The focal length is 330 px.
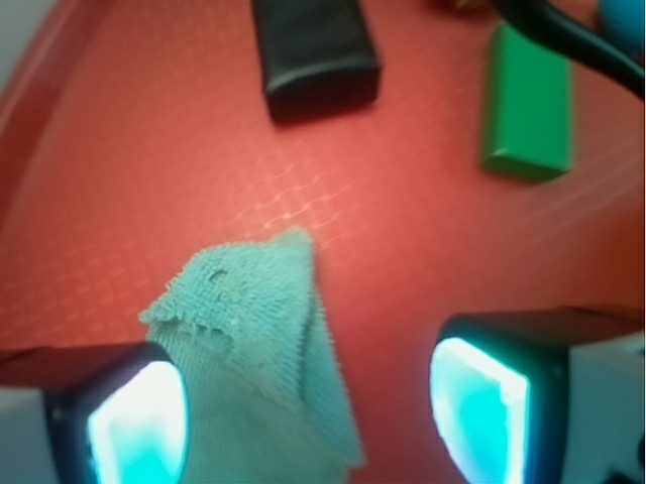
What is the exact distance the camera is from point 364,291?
0.398 ft

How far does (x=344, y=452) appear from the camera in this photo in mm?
111

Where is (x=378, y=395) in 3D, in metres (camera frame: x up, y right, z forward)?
(-0.053, 0.025, 0.117)

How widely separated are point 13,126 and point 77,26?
0.173 feet

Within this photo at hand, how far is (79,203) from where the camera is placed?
12.7 cm

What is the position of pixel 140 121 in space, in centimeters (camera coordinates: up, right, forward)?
(5.1, -6.7, 13.1)

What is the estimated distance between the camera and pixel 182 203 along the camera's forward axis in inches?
4.97

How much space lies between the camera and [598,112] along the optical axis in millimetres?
129

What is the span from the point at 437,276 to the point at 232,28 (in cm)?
13.0

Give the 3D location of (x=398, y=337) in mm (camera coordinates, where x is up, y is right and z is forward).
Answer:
(-33, 33, 119)

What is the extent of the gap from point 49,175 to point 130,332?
73 mm

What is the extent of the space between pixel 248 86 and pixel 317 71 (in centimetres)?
3.7

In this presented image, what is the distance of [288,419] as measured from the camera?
0.111 meters

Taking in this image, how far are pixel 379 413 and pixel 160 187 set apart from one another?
117mm

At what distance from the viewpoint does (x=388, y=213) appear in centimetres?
12.5

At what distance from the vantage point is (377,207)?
12.5 cm

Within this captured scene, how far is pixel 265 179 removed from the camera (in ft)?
0.415

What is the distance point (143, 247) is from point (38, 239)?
1.79 inches
